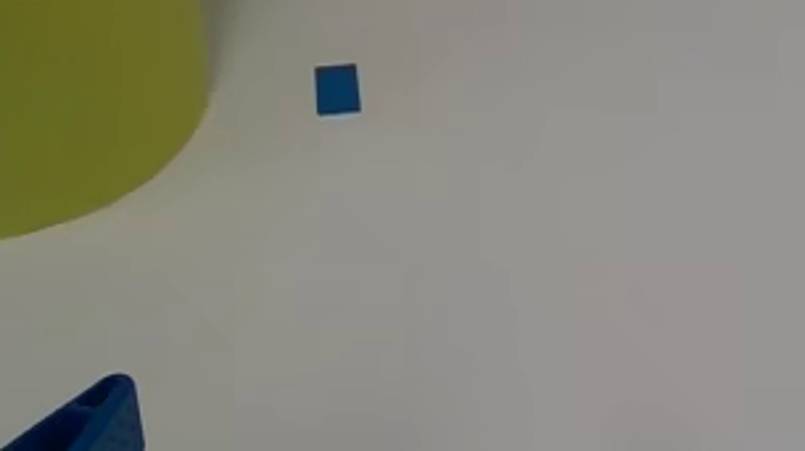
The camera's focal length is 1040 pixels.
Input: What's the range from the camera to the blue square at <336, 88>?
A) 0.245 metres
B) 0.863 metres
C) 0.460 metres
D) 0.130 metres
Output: C)
